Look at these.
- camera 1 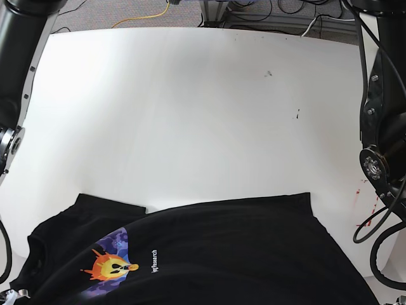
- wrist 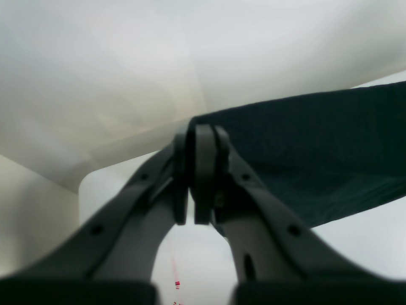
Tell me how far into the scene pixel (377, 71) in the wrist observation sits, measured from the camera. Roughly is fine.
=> 29 inches.
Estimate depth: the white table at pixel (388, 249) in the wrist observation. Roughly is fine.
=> 18 inches.
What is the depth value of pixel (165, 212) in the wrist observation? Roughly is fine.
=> 4 inches.
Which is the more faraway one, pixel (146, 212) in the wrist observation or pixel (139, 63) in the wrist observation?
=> Pixel (139, 63) in the wrist observation.
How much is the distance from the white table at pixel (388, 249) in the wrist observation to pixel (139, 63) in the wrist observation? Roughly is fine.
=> 26 inches.
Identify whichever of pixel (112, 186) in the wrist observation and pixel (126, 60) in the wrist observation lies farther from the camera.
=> Pixel (112, 186) in the wrist observation.
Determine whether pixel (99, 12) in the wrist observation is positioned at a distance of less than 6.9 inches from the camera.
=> No.
